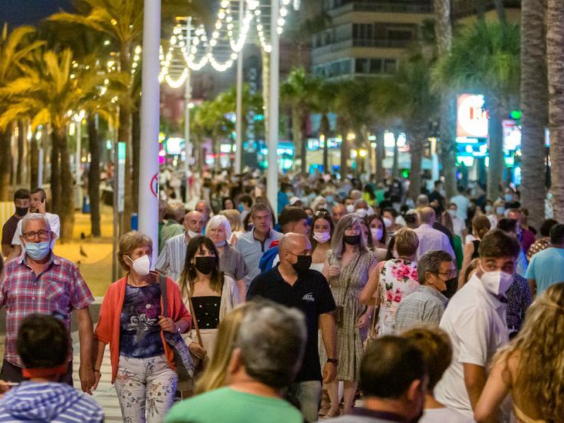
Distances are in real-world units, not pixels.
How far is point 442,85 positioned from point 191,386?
101 feet

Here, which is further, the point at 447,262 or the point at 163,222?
the point at 163,222

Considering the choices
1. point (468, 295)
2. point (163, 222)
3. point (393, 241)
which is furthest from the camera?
point (163, 222)

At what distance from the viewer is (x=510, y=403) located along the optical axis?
257 inches

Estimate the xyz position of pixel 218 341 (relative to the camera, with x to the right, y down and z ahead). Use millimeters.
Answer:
(-229, 470, 4506)

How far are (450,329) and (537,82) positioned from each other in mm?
17056

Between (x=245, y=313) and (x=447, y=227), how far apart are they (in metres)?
14.3

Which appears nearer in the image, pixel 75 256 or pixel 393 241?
pixel 393 241

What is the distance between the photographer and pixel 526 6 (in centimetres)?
2292

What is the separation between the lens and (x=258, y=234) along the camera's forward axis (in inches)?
506

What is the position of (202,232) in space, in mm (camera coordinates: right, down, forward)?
(-866, 231, 13575)

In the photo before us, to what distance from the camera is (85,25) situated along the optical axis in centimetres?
3750

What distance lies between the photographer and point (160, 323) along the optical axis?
323 inches

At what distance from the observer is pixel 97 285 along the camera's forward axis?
77.9ft

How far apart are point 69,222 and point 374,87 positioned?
102 feet

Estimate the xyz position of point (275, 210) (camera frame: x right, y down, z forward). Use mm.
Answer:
(-137, -23, 24539)

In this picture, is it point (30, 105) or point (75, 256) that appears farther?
point (30, 105)

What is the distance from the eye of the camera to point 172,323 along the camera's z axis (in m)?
8.24

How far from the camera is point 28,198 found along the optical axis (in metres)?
13.4

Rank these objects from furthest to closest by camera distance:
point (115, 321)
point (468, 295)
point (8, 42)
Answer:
point (8, 42) > point (115, 321) > point (468, 295)

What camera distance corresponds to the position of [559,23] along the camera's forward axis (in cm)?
1947

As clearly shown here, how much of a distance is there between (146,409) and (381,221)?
302 inches

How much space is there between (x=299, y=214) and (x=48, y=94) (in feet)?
98.3
